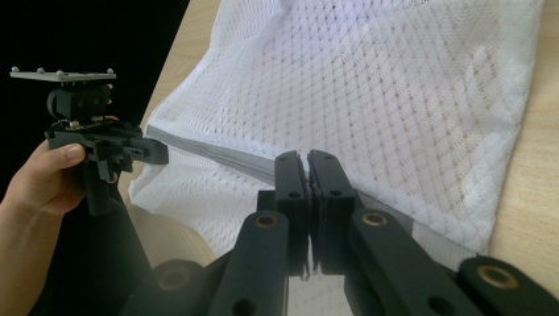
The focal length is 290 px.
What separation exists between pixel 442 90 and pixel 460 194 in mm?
56

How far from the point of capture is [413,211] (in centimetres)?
10.2

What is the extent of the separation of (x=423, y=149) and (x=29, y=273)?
1.453 feet

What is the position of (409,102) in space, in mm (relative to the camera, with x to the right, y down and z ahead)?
(67, -29, 147)

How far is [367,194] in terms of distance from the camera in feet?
0.386

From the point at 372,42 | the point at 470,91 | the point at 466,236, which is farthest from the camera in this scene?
the point at 372,42

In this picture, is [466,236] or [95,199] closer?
[466,236]

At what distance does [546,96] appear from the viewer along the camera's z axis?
11.0 centimetres

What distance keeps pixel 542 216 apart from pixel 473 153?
3.2 centimetres

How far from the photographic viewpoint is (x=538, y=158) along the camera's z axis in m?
0.106

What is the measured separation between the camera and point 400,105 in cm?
14.9

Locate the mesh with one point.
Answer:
[396,99]

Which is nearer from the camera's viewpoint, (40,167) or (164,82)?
(40,167)

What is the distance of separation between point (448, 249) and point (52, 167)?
12.47 inches

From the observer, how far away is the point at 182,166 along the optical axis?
23.9cm

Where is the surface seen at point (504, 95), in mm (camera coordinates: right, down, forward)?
(93, -26, 117)

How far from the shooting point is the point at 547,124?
4.21 inches

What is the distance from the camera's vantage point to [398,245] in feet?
0.203
